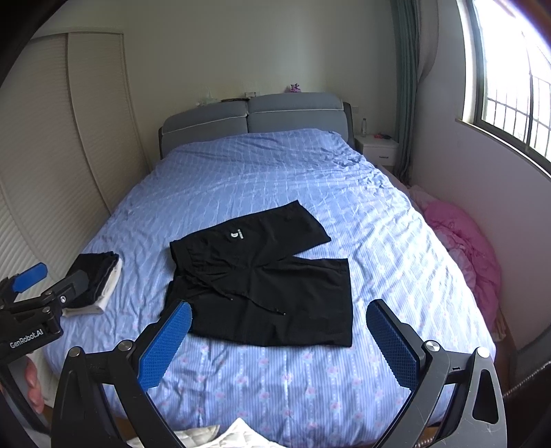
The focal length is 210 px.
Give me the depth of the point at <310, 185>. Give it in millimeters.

977

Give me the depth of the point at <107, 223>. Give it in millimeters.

934

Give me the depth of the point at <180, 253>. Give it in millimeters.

632

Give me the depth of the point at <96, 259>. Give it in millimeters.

568

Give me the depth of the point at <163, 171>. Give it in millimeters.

1371

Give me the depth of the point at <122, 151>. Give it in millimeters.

1649

